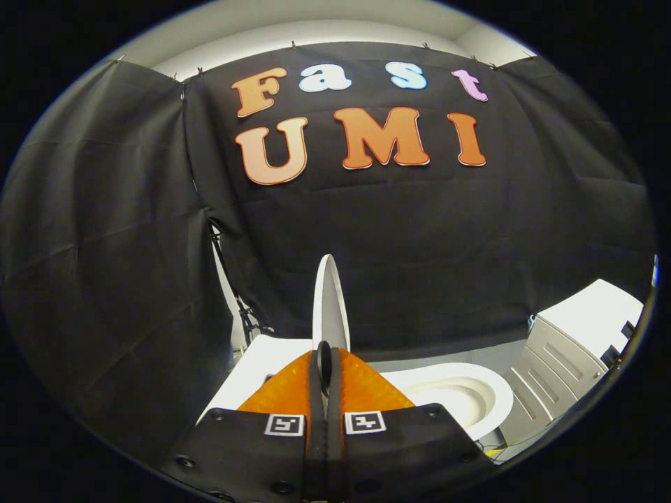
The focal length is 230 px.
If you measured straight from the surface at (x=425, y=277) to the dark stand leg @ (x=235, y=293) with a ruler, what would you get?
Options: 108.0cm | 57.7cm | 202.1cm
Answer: 108.0cm
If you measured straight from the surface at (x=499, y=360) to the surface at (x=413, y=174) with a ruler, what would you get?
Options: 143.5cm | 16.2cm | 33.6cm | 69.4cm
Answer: 143.5cm
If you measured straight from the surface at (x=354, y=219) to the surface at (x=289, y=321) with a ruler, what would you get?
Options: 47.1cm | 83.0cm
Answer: 83.0cm
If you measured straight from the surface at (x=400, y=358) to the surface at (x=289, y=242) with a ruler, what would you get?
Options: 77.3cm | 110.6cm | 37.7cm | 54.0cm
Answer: 110.6cm
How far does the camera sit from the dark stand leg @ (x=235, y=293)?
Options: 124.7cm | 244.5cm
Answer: 124.7cm
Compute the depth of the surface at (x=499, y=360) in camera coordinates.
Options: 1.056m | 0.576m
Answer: 1.056m
